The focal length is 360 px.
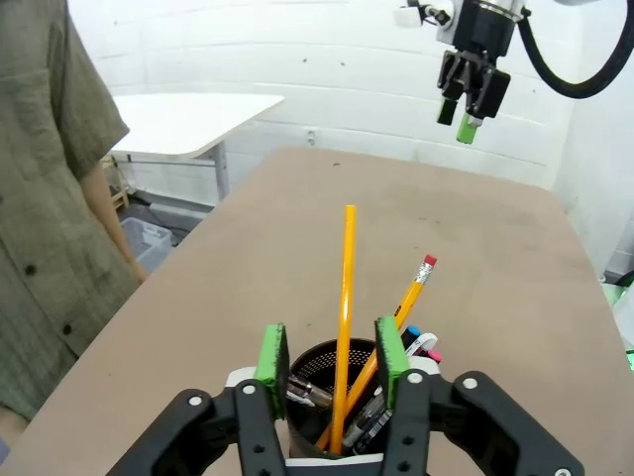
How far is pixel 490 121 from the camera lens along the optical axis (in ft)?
4.25

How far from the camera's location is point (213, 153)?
0.96 m

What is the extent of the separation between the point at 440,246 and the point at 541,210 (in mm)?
270

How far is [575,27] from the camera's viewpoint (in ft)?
3.18

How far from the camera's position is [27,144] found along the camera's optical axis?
0.31 m

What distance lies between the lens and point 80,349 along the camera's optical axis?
40.5cm

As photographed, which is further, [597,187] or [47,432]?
[597,187]

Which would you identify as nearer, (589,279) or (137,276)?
(589,279)

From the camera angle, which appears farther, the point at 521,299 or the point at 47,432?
the point at 521,299

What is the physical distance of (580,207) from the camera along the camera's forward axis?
1.35 m

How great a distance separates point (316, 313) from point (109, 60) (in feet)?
6.73

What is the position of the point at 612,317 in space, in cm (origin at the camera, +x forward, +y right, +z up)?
(34.8, 38.8, -9.8)

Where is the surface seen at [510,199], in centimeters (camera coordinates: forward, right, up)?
(58.8, 35.4, 7.9)

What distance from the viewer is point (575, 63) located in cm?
105.2

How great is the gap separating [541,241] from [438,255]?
0.20 meters

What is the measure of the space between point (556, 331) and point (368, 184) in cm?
37.7

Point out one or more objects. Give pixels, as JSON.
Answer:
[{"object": "yellow pencil", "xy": [344, 317]}]

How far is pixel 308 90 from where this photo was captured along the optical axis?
1448 millimetres
